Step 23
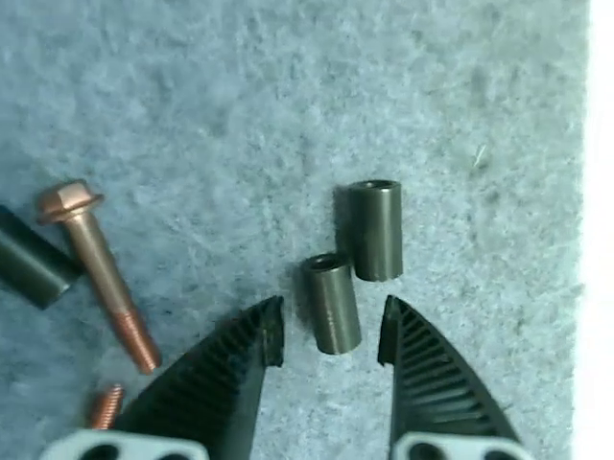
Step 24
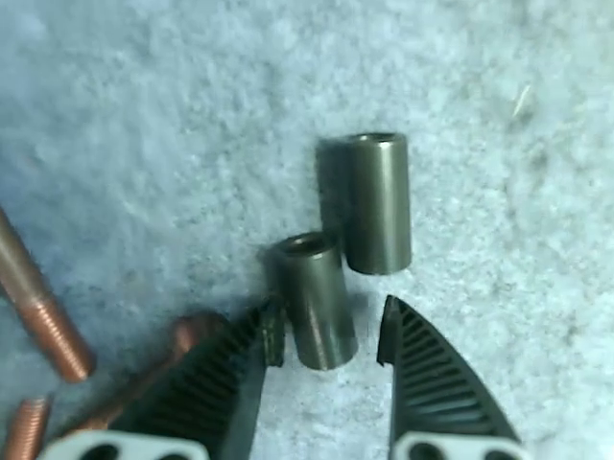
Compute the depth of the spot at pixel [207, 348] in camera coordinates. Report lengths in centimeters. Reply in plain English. The camera is 10.1 cm from the spot at pixel [207, 348].
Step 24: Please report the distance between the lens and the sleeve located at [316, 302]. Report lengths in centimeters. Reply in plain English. 11.2 cm.
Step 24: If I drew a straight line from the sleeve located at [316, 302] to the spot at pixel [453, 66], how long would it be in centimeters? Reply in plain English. Around 7.1 cm.
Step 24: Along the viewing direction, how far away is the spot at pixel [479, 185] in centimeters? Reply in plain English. The depth is 12.3 cm.
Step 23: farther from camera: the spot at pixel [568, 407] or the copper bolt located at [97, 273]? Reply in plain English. The spot at pixel [568, 407] sits farther back.
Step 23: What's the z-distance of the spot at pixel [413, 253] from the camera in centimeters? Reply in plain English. 17.1 cm or so.
